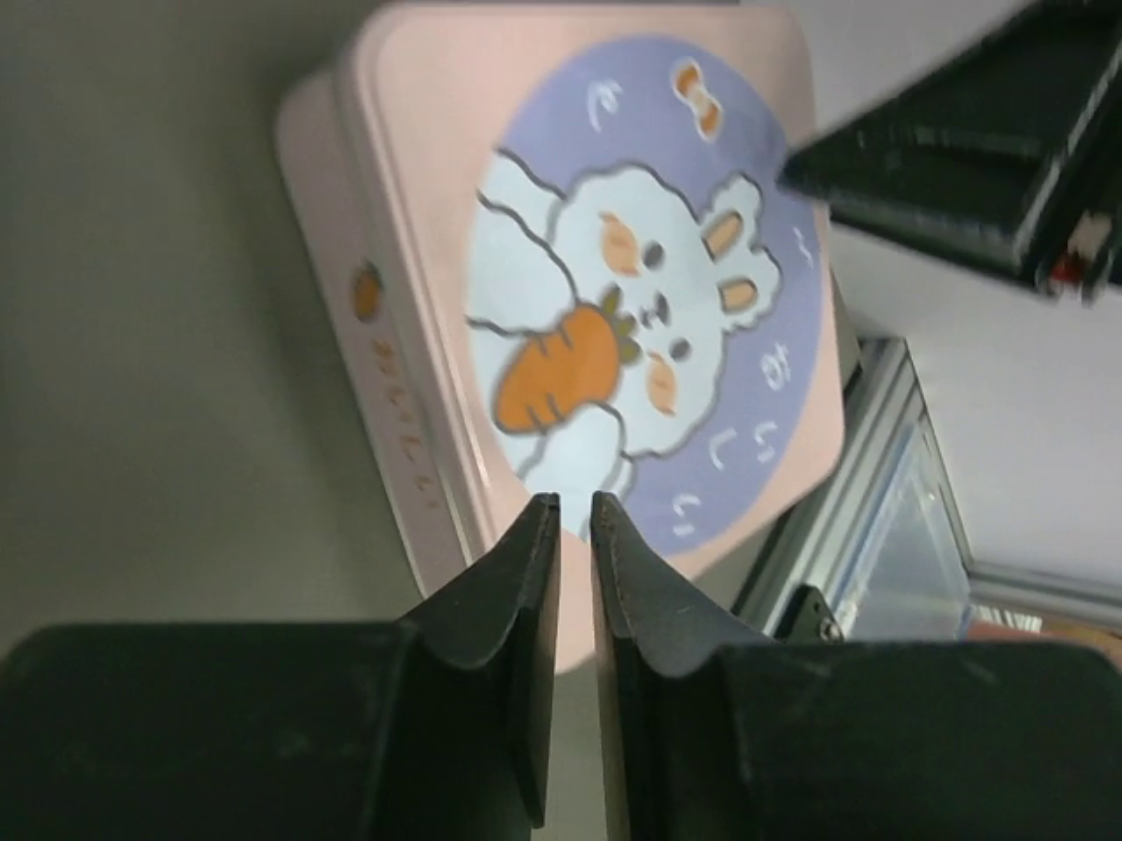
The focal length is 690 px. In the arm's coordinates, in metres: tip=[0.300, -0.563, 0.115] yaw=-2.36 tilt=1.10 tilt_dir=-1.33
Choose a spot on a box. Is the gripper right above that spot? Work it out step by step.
Box: pixel (574, 279)
Spot straight below the gripper: (456, 494)
Offset right in the image ~ 0.029 m
Offset up in the image ~ 0.059 m
Image right, in the arm's axes = (cos(yaw), sin(yaw)) = (cos(-2.36), sin(-2.36)) = (-0.710, -0.704)
Image up, in the arm's axes = (-sin(yaw), cos(yaw)) = (0.704, -0.710)
Move = offset right * image right + offset up * image up = 0.029 * (-0.710, -0.704) + 0.059 * (0.704, -0.710) = (0.021, -0.062) m
Goal = tip + move = (0.300, -0.563) + (0.021, -0.062) = (0.321, -0.625) m
Length of the move = sqrt(0.021**2 + (-0.062)**2) = 0.065 m
Lined up (within 0.02 m)? 0.065 >= 0.02, so no
